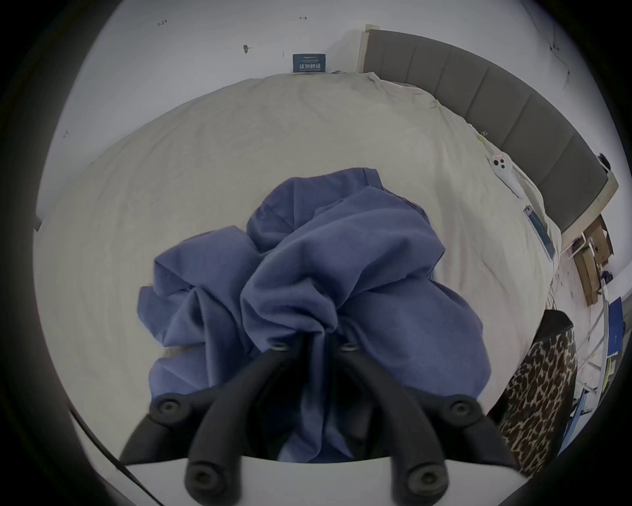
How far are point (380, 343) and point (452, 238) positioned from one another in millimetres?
183

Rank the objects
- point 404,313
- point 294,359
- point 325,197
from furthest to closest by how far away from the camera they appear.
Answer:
1. point 325,197
2. point 404,313
3. point 294,359

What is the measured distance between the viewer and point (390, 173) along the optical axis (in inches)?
9.50

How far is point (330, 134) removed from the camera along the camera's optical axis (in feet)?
0.910

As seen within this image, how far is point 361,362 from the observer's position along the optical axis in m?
0.072

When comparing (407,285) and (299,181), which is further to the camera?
(299,181)

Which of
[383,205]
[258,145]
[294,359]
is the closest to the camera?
[294,359]

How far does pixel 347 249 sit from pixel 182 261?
0.379 ft

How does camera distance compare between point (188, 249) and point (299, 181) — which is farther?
point (299, 181)

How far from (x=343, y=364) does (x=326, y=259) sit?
55 mm

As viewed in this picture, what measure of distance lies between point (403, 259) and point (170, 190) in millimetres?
300

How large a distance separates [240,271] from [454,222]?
0.264 meters

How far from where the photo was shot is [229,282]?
10.8 centimetres

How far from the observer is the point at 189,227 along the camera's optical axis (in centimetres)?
18.2

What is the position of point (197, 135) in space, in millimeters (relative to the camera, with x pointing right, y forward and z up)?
(-244, 281, 243)

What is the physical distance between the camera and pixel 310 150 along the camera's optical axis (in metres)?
0.252

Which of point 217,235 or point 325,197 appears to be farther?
point 325,197

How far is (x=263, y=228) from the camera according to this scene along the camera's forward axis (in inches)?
6.83

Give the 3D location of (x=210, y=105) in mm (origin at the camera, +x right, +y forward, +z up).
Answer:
(-320, 382, 446)

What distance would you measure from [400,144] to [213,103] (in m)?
0.548

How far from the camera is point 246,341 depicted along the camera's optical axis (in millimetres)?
104

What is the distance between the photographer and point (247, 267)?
117 mm

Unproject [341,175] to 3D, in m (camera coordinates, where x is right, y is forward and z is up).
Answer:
(0.029, 0.202, 0.090)
